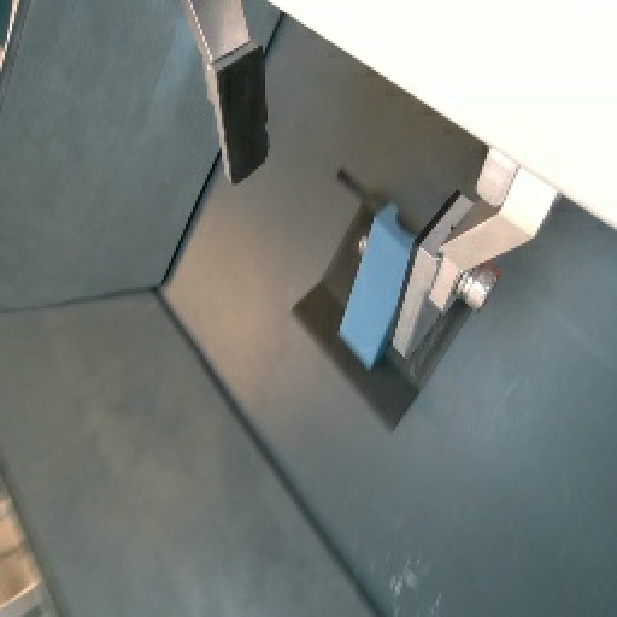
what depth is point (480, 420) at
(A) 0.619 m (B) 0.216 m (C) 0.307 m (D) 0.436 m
(C) 0.307 m
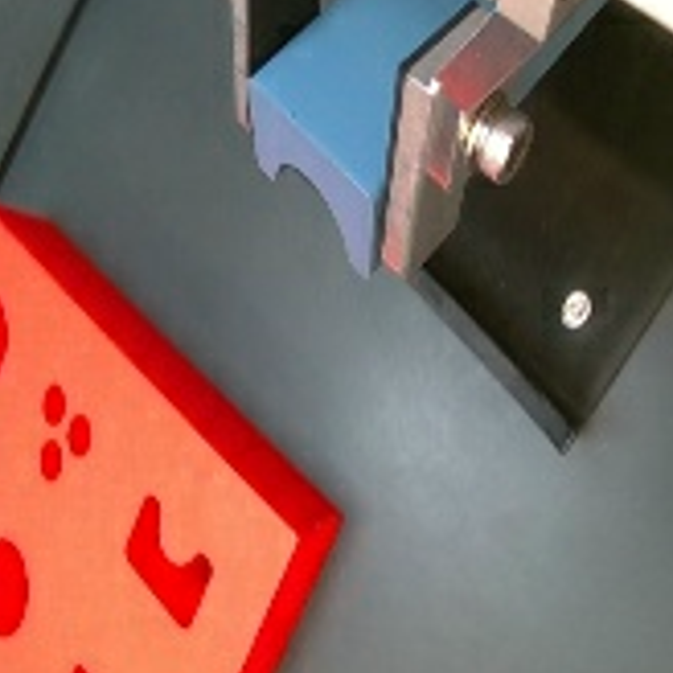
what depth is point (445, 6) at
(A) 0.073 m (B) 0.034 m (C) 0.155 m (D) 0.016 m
(C) 0.155 m
